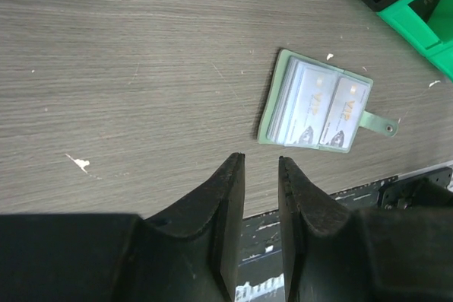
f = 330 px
- Which side of the credit card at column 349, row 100 are the gripper jaws on in the image, right or left?
- left
- As seen in the frame, on which horizontal side of the fingertips is the green cover at column 373, row 122?
- right
